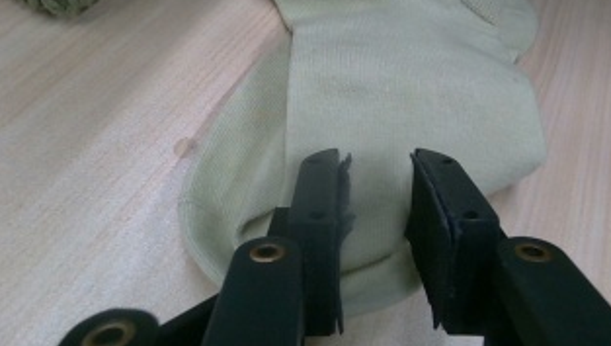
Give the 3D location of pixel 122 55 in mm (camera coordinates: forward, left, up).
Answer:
(125, 53, 34)

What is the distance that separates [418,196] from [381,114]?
0.03 metres

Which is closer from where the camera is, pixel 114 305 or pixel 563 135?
pixel 114 305

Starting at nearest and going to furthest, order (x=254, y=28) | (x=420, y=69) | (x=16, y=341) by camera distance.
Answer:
(x=16, y=341) → (x=420, y=69) → (x=254, y=28)

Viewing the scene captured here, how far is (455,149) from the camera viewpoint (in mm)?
110

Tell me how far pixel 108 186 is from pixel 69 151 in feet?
0.04

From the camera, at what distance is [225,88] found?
0.13m

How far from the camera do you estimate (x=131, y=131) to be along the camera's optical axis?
0.377 ft

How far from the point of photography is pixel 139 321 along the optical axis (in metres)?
0.06

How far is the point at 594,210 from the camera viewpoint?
140 millimetres

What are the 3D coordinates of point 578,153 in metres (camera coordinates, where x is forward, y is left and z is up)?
(0.151, -0.102, 0.007)

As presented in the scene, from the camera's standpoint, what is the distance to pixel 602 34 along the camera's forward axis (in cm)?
19.3

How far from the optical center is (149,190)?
109 millimetres

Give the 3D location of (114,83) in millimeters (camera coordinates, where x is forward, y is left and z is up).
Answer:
(120, 53, 25)

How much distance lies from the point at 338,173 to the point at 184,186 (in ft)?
0.14

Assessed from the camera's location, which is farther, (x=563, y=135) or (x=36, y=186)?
(x=563, y=135)

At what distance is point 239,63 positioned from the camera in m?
0.13

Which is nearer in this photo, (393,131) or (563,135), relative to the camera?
(393,131)

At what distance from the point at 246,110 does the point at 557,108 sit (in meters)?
0.12

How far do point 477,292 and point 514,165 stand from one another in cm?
6.0

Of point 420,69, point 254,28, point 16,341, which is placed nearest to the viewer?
point 16,341

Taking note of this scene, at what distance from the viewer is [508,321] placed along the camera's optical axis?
2.47 inches

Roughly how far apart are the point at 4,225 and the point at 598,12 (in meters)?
0.26
